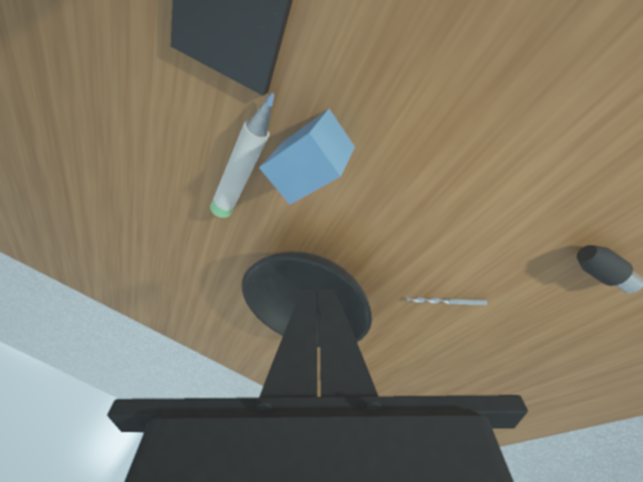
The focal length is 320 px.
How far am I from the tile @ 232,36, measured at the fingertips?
5.2 inches

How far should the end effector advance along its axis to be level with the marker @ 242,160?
3.0 inches

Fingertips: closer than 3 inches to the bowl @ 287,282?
no

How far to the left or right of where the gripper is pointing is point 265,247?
1.7 inches left

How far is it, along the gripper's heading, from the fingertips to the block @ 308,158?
1.6 inches

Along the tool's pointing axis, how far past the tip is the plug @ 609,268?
0.7 inches

